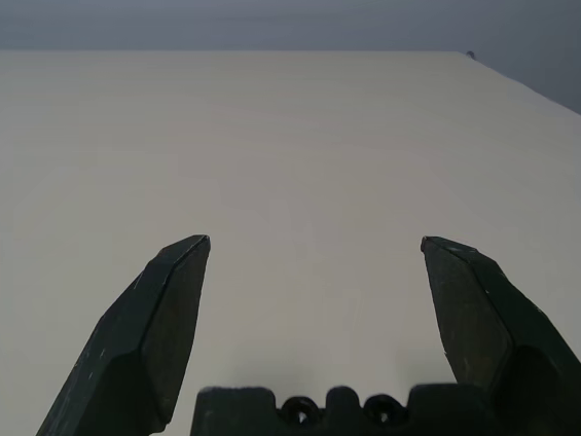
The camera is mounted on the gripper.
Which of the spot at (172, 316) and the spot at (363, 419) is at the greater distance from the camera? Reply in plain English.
The spot at (172, 316) is further.
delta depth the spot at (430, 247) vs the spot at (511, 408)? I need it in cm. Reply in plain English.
The spot at (430, 247) is 3.8 centimetres farther back.
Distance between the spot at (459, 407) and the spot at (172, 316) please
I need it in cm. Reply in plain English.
6.1 centimetres
